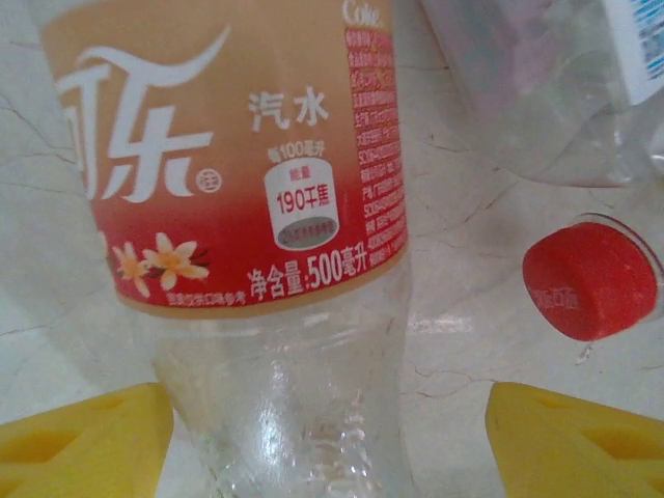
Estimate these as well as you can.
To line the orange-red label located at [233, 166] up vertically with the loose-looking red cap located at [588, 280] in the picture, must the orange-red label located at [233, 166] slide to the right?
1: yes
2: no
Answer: 1
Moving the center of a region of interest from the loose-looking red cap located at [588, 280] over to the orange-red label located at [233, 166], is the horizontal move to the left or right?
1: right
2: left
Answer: 2
